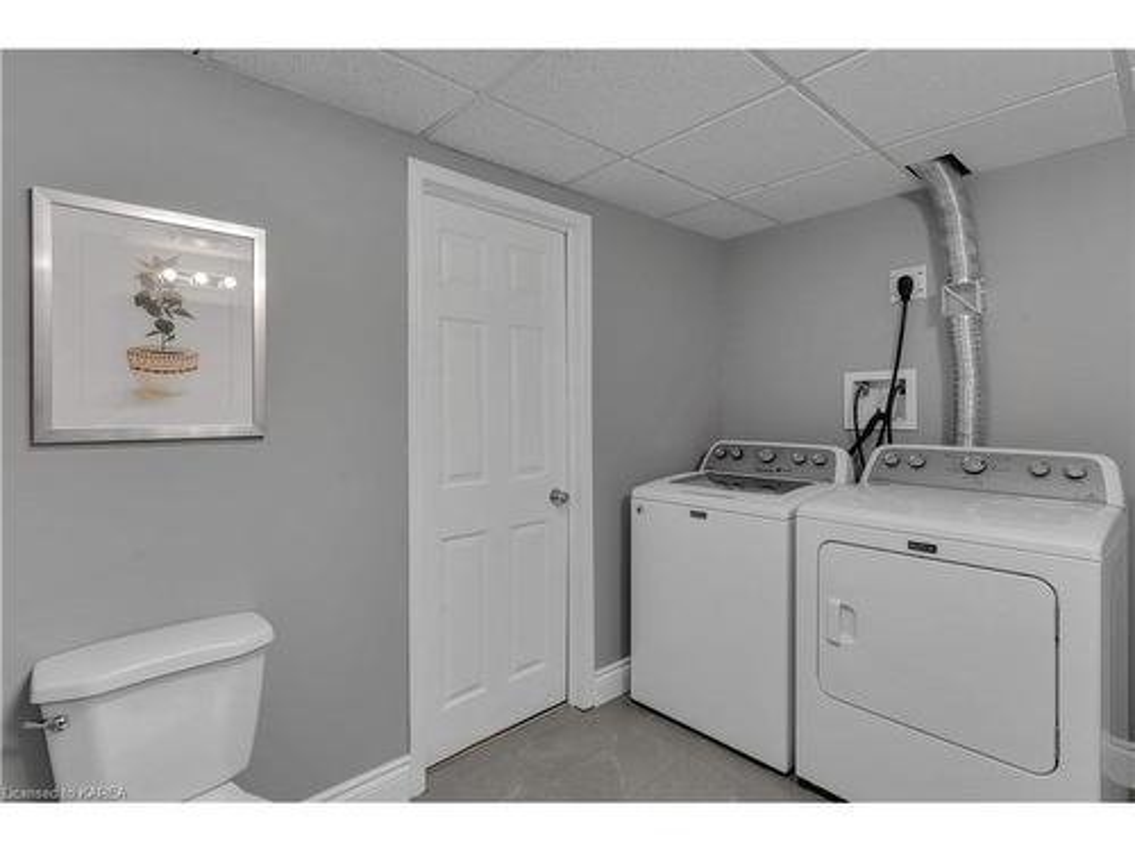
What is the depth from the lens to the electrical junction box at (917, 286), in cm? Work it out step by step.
Opposite edges: (888, 283), (927, 283)
True size parallel to the image plane ~ 16.1 cm
Size in pixels = 927 - 888 = 39 px
Focal length ~ 550 px
Depth = focal length * true size / size in pixels = 550 * 16.1 / 39 = 227.1 cm
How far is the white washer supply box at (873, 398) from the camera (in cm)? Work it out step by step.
Opposite edges: (842, 400), (917, 400)
True size parallel to the image plane ~ 33.5 cm
Size in pixels = 917 - 842 = 75 px
Depth = focal length * true size / size in pixels = 550 * 33.5 / 75 = 245.7 cm
